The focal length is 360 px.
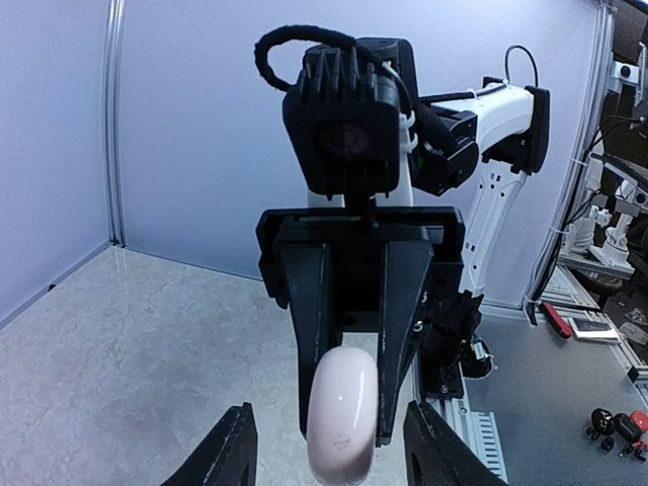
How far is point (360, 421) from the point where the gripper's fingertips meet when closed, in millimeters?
9

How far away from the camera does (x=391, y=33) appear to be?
56.8cm

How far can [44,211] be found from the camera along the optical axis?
56.9 cm

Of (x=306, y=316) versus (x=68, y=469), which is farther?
(x=68, y=469)

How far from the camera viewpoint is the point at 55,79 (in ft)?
1.668

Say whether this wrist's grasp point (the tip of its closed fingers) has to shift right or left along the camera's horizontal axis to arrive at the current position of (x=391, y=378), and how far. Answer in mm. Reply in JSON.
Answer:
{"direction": "right", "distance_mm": 22}

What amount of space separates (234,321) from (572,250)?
116.1 cm

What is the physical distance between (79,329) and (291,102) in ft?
1.979

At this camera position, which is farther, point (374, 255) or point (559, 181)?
point (559, 181)

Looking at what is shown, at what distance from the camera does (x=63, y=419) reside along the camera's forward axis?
1.122 ft

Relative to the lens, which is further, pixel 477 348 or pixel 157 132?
pixel 157 132

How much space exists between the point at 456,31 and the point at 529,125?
0.302 metres

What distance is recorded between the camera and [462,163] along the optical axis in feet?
0.843

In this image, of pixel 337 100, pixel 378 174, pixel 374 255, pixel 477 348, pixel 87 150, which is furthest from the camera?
pixel 87 150

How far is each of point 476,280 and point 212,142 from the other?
1.865 ft

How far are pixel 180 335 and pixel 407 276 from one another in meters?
0.507

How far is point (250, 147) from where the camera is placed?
2.279ft

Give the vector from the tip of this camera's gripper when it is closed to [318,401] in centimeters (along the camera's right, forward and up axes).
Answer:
(-0.3, 0.4, 0.5)

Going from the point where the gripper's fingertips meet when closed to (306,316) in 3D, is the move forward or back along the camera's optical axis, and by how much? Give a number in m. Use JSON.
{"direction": "forward", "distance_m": 0.041}

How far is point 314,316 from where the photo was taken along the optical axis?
135mm

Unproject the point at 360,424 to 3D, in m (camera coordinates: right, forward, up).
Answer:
(0.010, 0.094, -0.052)

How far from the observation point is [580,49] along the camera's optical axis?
1.655 ft

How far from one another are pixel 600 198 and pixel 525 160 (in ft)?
1.259

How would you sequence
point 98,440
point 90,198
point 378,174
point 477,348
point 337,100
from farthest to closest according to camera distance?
1. point 90,198
2. point 477,348
3. point 98,440
4. point 378,174
5. point 337,100

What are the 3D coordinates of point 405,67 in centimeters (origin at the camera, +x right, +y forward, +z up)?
(5.0, 20.3, 11.1)

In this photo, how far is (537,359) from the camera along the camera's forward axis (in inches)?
22.89

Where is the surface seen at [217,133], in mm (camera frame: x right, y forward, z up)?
(-223, 692, 228)
